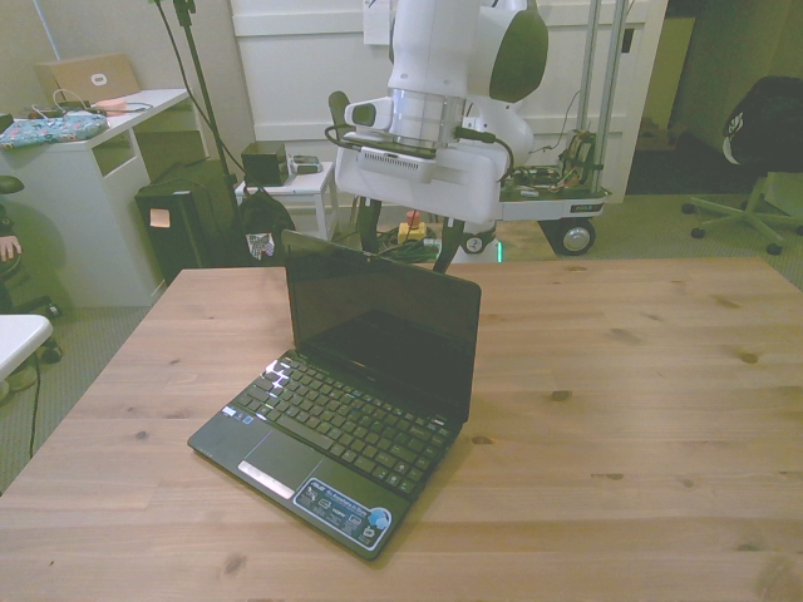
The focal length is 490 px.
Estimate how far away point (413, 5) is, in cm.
47.1
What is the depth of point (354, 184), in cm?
58.7
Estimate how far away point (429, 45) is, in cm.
47.7
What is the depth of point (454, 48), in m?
0.481
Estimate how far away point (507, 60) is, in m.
0.545
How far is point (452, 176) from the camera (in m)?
0.535
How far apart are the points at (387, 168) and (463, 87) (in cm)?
12.0
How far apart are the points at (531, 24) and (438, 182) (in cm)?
20.2
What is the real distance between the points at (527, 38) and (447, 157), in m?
0.160
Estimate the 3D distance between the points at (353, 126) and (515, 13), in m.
0.224
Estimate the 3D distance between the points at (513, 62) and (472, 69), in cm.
4.6
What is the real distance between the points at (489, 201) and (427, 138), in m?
0.094
